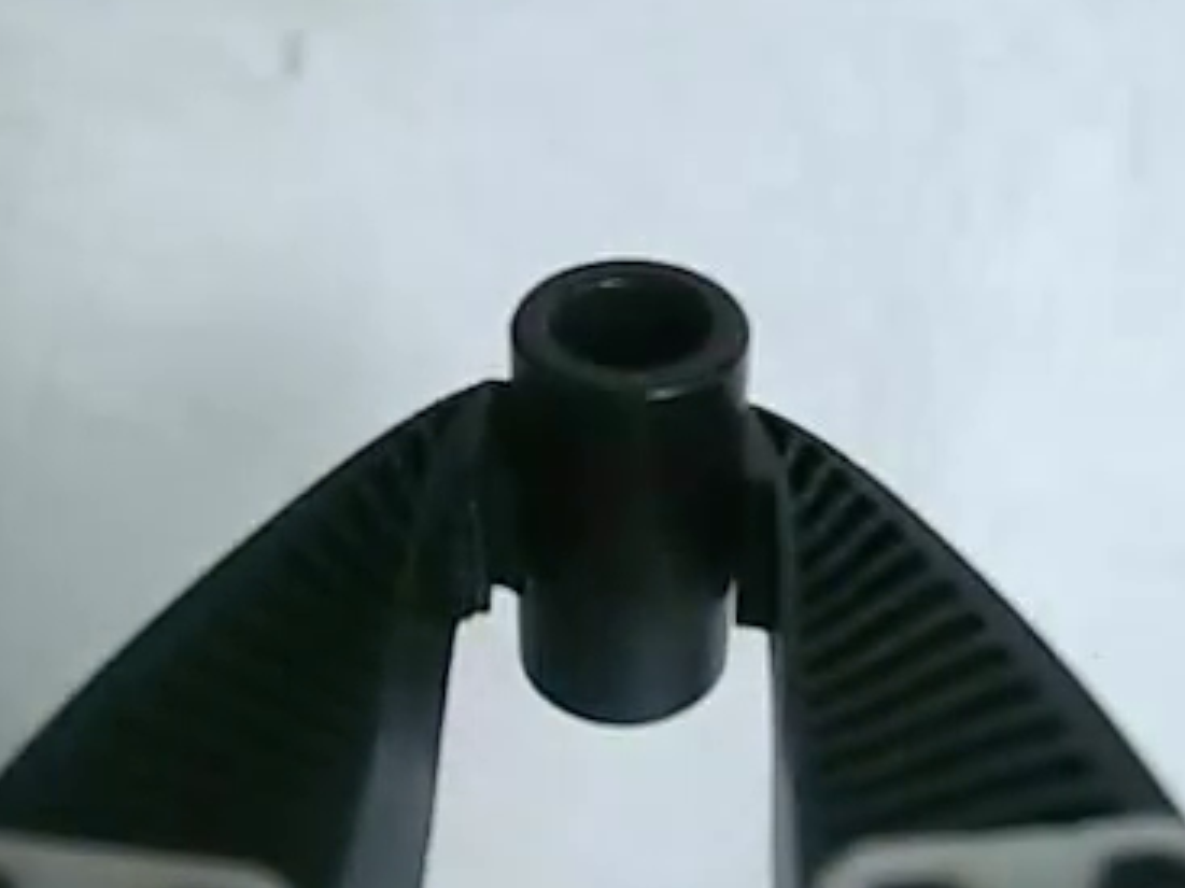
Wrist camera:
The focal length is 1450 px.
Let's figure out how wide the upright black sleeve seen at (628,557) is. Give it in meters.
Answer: About 0.022 meters
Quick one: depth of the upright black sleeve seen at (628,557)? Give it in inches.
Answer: About 5.1 inches
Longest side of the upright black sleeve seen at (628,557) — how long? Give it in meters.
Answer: About 0.044 meters
